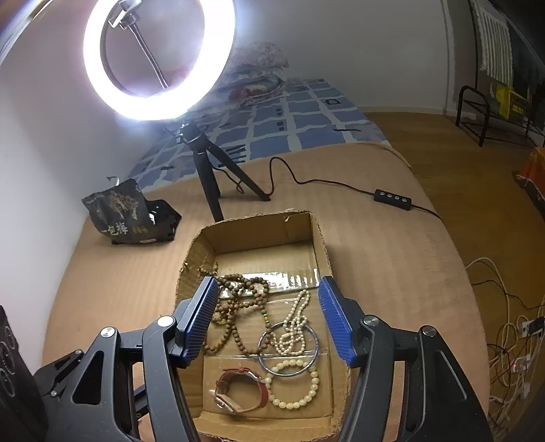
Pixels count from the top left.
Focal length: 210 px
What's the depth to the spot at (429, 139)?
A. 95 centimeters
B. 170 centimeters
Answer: A
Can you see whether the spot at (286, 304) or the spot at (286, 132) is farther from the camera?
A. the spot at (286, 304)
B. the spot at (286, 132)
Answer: B
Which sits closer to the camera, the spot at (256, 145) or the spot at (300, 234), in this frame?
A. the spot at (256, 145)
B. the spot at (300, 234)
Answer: B
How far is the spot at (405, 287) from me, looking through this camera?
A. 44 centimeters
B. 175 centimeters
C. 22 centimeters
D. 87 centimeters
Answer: C
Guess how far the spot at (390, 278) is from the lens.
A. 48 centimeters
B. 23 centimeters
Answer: B
